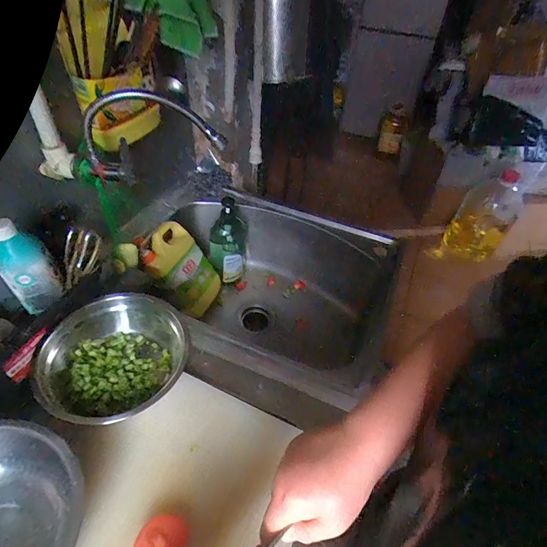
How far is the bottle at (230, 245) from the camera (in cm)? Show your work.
Endpoints: (232, 197), (224, 284)
True size ~ 23.2 cm
Size in the image = sqrt((232 - 224)**2 + (284 - 197)**2) = 87 px
Focal length ~ 360 px
Distance = focal length * true size / size in the image = 360 * 23.2 / 87 = 96.0 cm
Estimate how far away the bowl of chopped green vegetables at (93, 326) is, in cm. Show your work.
Endpoints: (34, 360), (186, 360)
True size ~ 23.4 cm
Size in the image = 186 - 34 = 152 px
Distance = focal length * true size / size in the image = 360 * 23.4 / 152 = 55.4 cm
